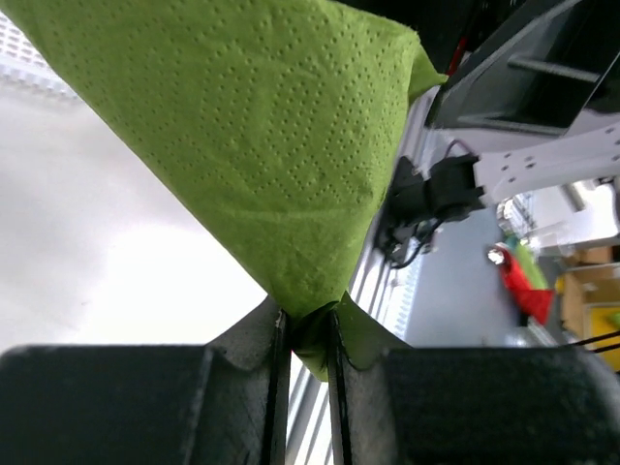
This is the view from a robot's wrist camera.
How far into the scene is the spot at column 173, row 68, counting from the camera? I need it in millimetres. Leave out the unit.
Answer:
73
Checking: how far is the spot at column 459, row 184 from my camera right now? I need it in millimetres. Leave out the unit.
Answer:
512
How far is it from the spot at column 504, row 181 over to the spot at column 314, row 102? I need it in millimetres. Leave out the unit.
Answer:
470
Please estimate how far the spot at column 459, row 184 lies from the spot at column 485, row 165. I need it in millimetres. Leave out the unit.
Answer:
40
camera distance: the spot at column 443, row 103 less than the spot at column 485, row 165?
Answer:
yes
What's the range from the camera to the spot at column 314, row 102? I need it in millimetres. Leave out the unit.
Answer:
78
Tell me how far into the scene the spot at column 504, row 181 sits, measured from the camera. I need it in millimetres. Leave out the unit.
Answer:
478
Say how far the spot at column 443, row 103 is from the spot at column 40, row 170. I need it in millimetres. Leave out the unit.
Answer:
339
